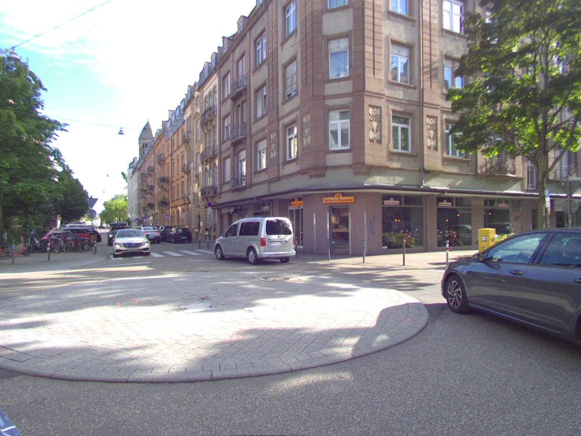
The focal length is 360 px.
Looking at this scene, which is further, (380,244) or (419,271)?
(380,244)

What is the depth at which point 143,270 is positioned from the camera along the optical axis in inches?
474

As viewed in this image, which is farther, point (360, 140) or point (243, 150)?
point (243, 150)

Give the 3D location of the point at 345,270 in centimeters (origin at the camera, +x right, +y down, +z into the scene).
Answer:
(179, 165, 1197)

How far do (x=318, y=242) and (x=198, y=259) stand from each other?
5.99 metres

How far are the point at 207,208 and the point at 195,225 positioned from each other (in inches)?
353

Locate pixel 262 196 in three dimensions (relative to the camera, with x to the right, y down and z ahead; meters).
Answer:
(-1.65, -1.23, 20.88)

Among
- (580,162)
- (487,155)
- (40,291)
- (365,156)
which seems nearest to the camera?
(40,291)

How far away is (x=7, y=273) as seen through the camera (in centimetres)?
1181

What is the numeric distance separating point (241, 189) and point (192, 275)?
1773 cm

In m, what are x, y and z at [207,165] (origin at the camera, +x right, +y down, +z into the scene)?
(-8.18, -5.05, 35.17)

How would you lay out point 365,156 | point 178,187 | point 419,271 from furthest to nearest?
point 178,187 → point 365,156 → point 419,271

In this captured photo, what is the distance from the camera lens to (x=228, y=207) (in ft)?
91.9

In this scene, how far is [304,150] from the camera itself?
19112 mm

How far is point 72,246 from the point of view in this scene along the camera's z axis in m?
21.5

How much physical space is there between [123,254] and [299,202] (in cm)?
983

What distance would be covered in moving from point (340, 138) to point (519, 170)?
1286cm

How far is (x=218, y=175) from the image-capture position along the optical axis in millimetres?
32015

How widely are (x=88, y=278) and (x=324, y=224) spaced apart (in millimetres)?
11277

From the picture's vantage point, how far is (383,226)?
1813 centimetres

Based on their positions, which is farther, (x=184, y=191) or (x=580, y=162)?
(x=184, y=191)

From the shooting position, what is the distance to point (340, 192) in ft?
58.9

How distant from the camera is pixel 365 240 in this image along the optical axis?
1489cm
